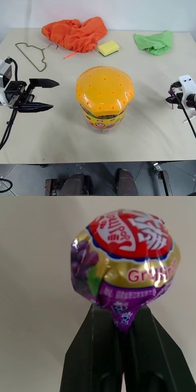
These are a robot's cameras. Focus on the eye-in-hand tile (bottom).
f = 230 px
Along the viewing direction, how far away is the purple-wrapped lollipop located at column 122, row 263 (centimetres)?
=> 5.9 cm
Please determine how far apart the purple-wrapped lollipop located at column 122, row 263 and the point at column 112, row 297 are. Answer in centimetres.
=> 1.0 cm
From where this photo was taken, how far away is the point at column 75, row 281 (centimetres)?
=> 6.7 cm
